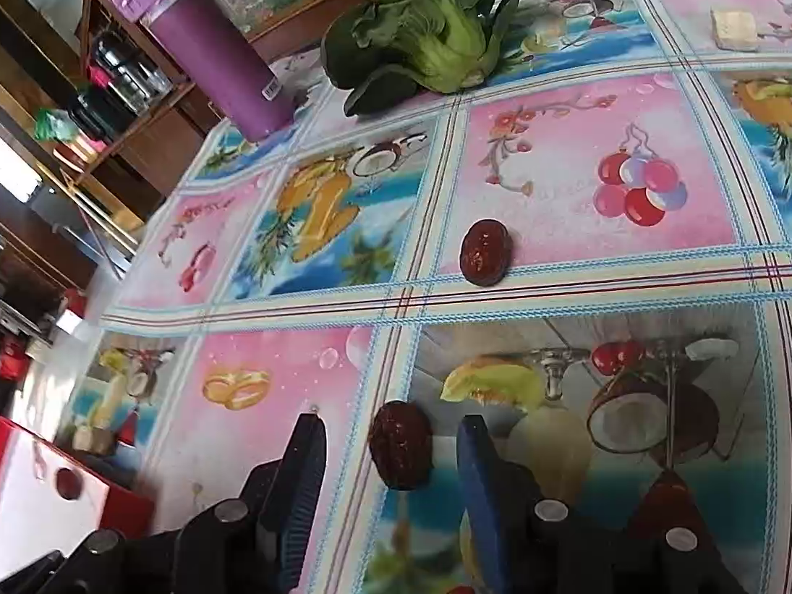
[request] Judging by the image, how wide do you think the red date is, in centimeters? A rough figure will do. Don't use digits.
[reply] two centimetres
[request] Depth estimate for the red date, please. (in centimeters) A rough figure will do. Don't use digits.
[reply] fourteen centimetres
